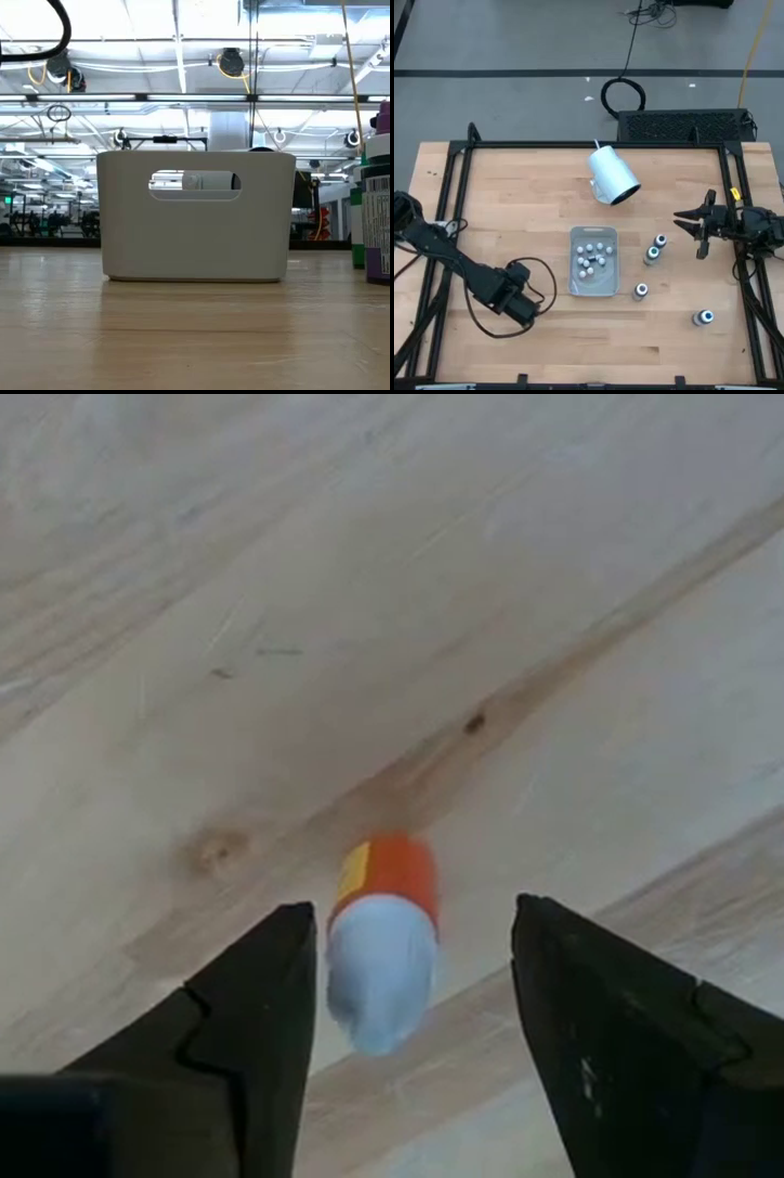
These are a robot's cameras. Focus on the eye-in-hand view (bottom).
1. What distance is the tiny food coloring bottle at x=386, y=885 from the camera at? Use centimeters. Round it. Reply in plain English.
That's 11 cm.
